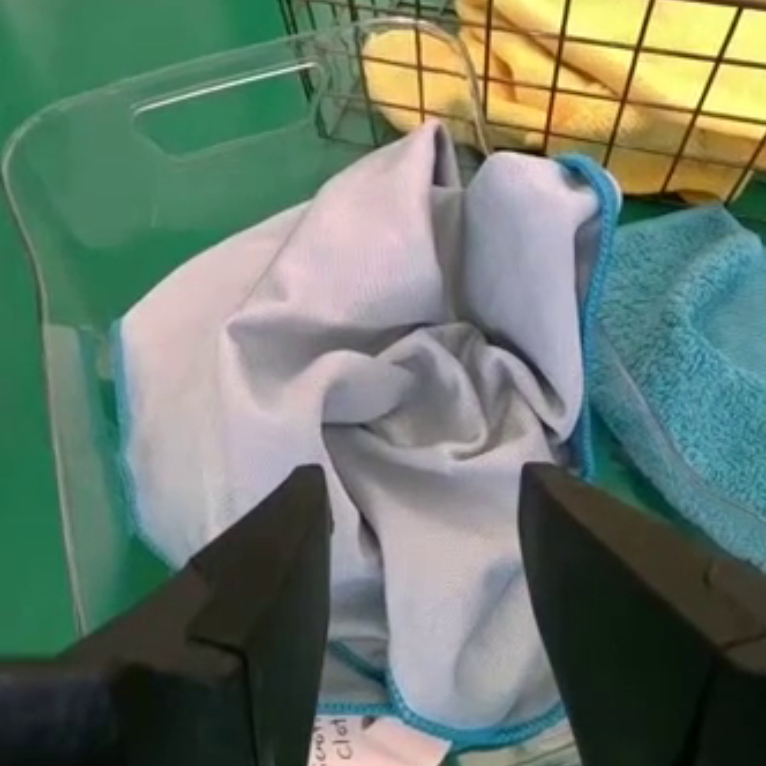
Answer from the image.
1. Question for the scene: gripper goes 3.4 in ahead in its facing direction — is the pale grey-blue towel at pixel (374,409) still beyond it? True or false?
True.
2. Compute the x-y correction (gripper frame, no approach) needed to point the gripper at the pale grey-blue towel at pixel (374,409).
0.1 in to the left / 1.3 in down.
